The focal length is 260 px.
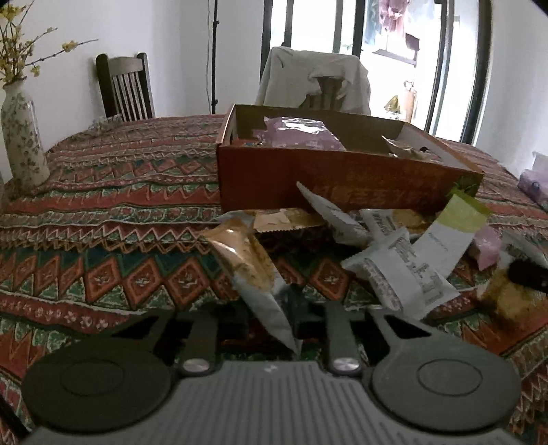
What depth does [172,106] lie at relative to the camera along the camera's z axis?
1.437 metres

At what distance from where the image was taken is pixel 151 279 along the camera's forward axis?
0.176m

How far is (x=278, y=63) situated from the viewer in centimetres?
100.5

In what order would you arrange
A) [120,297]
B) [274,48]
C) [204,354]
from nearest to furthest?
[204,354] → [120,297] → [274,48]

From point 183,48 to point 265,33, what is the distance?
61.5 cm

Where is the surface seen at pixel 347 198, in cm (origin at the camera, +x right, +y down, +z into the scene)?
(7.6, -2.9, 24.9)

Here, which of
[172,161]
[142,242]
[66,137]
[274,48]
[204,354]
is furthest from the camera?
[274,48]

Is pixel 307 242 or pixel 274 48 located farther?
pixel 274 48

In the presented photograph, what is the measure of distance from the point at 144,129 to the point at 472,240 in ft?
2.115

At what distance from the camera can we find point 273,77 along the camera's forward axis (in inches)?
40.87

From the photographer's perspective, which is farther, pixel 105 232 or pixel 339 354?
pixel 105 232

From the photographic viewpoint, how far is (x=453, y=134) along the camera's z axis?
2194 mm

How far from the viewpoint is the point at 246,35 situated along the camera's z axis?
1458 mm

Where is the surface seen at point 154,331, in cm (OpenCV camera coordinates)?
(-3.8, 3.4, 7.2)

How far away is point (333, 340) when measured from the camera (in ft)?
0.232

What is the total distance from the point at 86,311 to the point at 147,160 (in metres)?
0.276

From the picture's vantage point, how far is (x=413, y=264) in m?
0.158

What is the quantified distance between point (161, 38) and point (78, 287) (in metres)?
1.478

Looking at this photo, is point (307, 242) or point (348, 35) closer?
point (307, 242)

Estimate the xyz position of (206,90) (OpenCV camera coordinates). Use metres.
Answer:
(-0.467, -0.972, 1.589)

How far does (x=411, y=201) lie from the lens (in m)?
0.258

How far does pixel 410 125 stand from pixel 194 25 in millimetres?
1737

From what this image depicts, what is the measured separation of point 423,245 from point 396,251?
0.047 meters
